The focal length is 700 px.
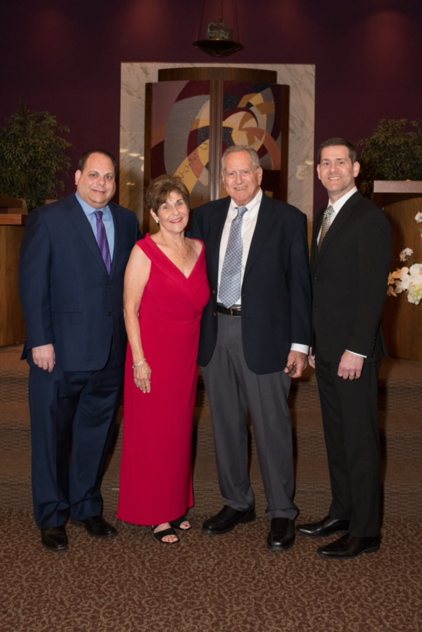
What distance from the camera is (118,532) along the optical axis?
3234 mm

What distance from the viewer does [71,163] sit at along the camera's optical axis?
887cm

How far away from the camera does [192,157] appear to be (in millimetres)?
7781

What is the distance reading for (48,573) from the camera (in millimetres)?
2812

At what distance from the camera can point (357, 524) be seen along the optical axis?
2971 mm

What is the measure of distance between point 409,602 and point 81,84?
25.6ft

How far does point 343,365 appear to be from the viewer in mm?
2848

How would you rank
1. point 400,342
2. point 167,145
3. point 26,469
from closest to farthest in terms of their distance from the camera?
point 26,469, point 400,342, point 167,145

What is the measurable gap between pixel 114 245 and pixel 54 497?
1158 millimetres

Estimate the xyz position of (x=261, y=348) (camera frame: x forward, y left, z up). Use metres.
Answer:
(3.01, -0.22, -0.14)

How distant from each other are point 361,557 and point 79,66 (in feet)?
24.9

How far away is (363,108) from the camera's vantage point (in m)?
8.84

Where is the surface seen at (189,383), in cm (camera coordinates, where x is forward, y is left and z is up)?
(316, 10, -30)

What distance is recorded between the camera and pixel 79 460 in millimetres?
3207

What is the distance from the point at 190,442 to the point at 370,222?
4.21 ft

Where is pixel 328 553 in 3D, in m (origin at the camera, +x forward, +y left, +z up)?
(2.96, -0.50, -1.01)

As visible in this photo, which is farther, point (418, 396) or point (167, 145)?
point (167, 145)

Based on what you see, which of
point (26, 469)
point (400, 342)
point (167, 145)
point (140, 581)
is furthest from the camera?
point (167, 145)

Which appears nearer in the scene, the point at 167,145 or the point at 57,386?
the point at 57,386

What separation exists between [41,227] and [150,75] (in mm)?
6396

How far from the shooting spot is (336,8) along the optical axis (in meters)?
8.81

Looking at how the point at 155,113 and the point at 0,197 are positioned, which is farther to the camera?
the point at 155,113

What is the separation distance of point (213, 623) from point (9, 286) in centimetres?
340
